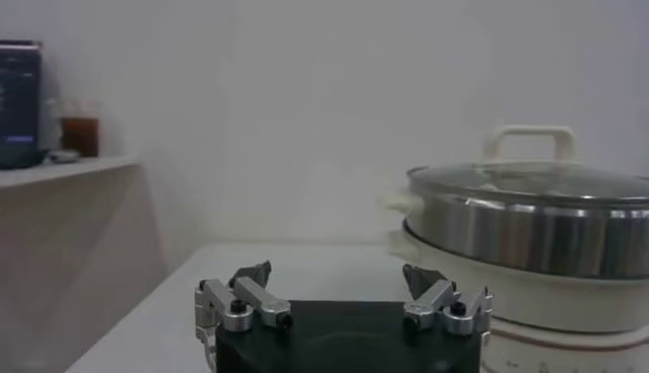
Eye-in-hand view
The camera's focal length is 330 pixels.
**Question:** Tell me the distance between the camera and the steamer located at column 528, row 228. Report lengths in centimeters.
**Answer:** 31.1 centimeters.

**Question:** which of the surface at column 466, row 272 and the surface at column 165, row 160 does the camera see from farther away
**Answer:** The surface at column 165, row 160.

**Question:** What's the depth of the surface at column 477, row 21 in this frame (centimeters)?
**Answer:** 69.2 centimeters.

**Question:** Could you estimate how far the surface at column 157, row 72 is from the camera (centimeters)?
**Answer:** 75.7 centimeters.

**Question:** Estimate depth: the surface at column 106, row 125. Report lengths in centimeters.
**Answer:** 79.2 centimeters.

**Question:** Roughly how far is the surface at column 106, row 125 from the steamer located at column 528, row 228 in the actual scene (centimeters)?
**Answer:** 88.2 centimeters.

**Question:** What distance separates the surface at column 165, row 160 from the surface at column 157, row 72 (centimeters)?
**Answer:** 20.3 centimeters.

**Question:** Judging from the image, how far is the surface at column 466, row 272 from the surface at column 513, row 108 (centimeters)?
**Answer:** 52.2 centimeters.

